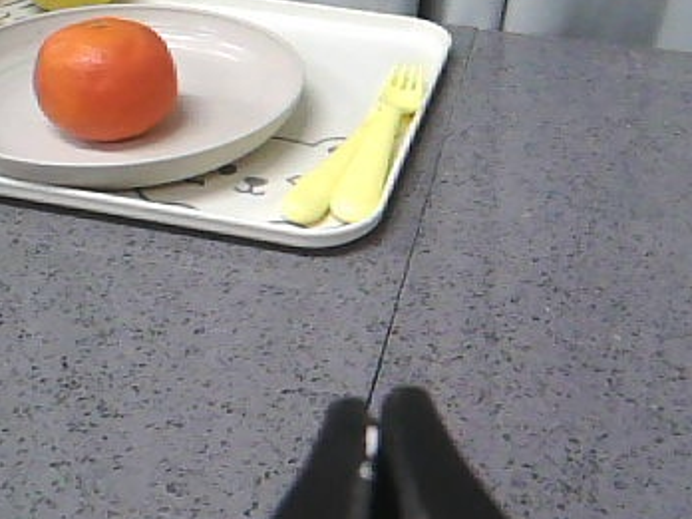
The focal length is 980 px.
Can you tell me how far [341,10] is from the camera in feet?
2.154

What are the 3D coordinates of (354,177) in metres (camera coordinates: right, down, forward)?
(0.004, -0.041, 0.484)

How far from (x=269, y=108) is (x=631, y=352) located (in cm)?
25.0

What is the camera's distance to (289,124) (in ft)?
1.800

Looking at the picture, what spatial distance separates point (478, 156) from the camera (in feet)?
1.743

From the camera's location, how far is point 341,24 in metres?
0.657

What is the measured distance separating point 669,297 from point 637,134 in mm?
152

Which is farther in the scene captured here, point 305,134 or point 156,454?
point 305,134

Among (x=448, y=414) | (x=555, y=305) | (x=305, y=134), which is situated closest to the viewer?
(x=448, y=414)

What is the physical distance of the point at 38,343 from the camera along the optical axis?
397 mm

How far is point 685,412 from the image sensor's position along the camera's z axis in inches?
14.81

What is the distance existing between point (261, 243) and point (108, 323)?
0.084m

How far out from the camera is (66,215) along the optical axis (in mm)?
472

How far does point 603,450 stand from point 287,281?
0.500ft

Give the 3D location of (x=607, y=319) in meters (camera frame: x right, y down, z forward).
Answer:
(0.112, 0.025, 0.421)

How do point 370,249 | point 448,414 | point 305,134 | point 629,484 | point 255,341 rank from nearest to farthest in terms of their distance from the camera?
point 629,484 < point 448,414 < point 255,341 < point 370,249 < point 305,134

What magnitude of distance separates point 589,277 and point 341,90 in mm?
211

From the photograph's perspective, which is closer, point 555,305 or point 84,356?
point 84,356

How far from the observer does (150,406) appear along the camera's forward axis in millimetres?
370

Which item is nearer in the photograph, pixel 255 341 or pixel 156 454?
pixel 156 454

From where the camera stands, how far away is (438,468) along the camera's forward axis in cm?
9.4

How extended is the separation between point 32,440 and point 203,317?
8.6cm

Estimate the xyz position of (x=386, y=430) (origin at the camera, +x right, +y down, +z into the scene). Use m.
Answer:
(0.004, 0.018, 0.103)
